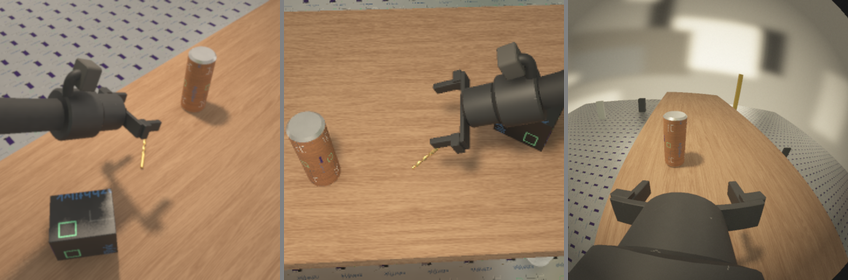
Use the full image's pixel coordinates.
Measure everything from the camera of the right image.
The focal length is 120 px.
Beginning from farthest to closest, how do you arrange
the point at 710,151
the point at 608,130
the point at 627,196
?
the point at 608,130 → the point at 710,151 → the point at 627,196

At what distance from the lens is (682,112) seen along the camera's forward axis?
0.870ft

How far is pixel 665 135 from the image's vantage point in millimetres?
255

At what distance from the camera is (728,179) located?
29.3cm

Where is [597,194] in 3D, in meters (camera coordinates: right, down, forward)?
(-1.122, 0.569, 0.790)

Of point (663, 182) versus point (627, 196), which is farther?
point (663, 182)

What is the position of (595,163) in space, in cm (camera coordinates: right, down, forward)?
(-147.2, 32.1, 110.4)

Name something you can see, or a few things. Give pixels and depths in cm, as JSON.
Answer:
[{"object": "can", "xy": [675, 137], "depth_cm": 25.3}]

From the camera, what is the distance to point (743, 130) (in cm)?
57.0

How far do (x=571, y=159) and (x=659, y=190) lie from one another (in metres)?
2.060

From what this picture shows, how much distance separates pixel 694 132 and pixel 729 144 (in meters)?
0.146

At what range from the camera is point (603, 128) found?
1850mm

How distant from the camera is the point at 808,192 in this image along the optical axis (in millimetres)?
270

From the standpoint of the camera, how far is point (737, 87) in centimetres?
195.8

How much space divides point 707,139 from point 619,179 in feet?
1.048

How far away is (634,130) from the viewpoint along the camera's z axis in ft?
6.455

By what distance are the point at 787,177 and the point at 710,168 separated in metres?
0.253
